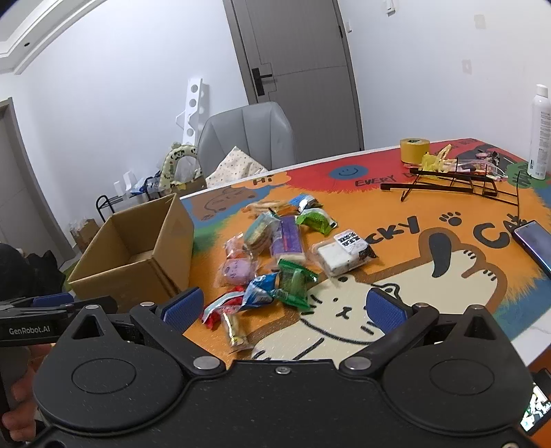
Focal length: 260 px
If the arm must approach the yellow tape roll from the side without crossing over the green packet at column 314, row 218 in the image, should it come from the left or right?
right

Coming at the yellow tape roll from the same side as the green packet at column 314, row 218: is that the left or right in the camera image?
left

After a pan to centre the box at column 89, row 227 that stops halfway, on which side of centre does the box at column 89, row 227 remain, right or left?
left

